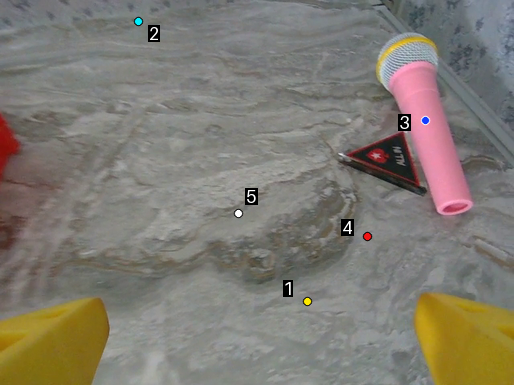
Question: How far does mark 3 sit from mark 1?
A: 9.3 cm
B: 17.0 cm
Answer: B

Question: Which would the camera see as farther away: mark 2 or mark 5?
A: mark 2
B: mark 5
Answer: A

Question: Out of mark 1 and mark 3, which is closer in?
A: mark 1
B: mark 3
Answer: A

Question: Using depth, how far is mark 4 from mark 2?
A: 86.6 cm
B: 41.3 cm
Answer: B

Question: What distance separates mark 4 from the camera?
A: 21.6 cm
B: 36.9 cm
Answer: A

